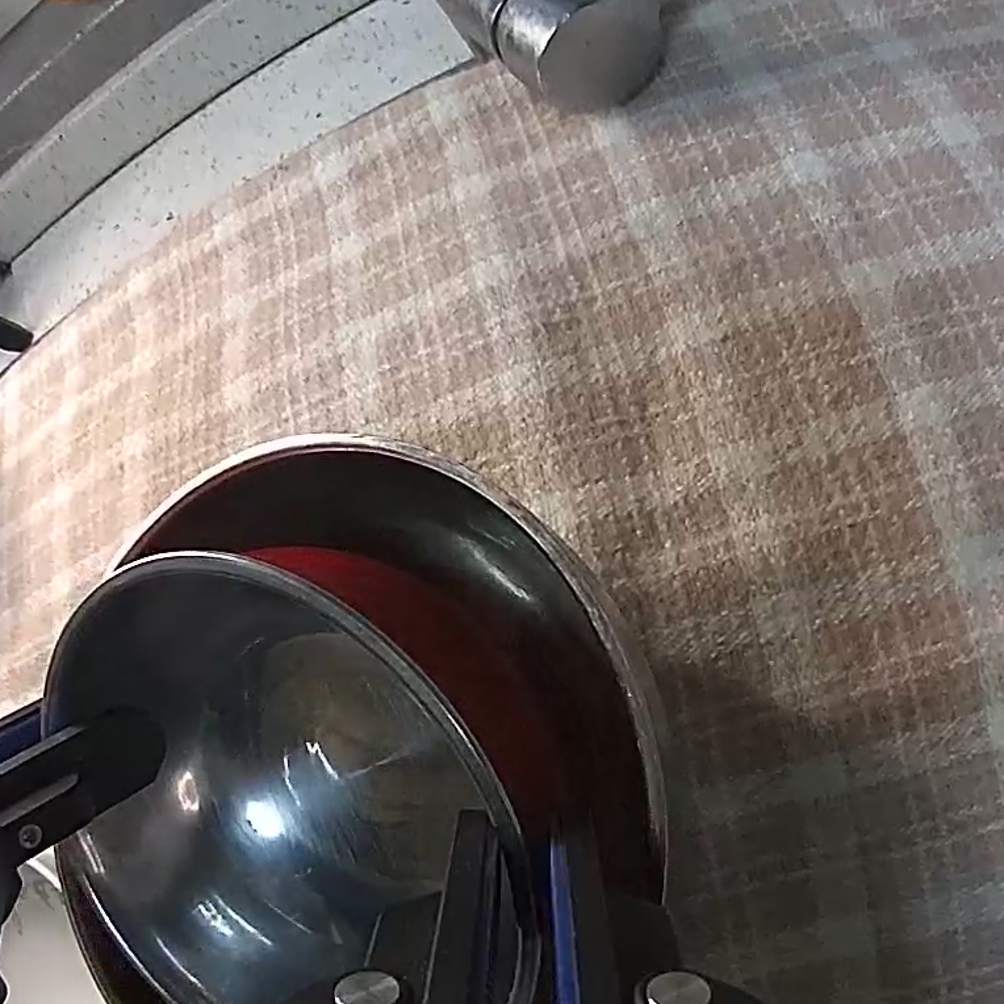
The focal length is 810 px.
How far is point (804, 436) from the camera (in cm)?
18.5
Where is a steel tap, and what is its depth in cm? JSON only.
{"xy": [546, 3], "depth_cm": 18.2}
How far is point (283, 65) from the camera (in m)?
0.34
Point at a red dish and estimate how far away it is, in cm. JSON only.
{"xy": [434, 619], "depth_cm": 12.1}
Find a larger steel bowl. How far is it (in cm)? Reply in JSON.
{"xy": [598, 627], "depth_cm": 12.4}
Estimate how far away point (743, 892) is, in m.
0.18
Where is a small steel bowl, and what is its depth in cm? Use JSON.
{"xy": [279, 760], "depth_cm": 16.5}
